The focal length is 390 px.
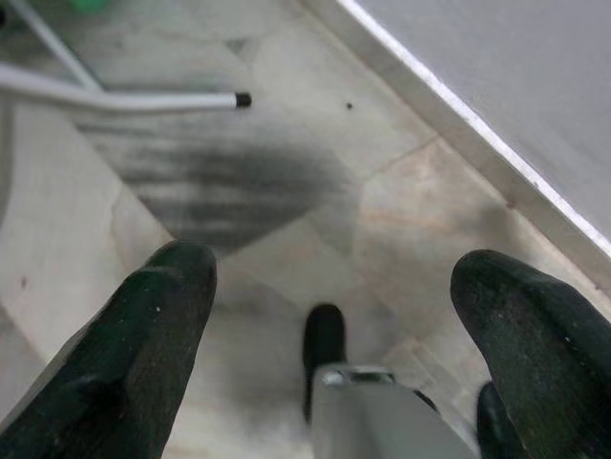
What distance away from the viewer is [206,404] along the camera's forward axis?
2.086 ft

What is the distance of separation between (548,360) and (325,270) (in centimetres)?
62.1

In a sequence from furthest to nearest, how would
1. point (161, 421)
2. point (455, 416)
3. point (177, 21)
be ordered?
point (177, 21)
point (455, 416)
point (161, 421)

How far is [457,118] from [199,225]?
484 millimetres

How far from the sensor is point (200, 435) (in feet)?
2.06

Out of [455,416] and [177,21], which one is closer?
[455,416]

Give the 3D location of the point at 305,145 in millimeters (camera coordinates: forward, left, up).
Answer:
(726, 8, 153)

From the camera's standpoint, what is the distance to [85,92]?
0.56 m

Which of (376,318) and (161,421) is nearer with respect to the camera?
(161,421)

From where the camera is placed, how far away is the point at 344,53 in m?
0.77

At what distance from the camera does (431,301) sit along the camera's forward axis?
0.68 metres

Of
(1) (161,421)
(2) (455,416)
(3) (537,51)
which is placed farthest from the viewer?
(2) (455,416)

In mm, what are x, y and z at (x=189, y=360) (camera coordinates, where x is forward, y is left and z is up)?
(83, 26, -28)

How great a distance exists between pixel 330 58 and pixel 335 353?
55.2 centimetres

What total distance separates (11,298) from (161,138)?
0.38 metres

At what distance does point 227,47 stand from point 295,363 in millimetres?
631

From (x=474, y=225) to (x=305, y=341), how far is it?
0.37 metres

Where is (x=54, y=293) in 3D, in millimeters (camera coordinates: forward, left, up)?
(663, 437, -111)

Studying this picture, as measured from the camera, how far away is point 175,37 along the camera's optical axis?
82.5 cm

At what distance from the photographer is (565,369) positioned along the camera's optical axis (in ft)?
0.20

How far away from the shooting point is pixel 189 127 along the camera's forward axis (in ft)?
2.44

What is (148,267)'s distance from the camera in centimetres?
7.8

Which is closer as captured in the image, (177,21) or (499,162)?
(499,162)
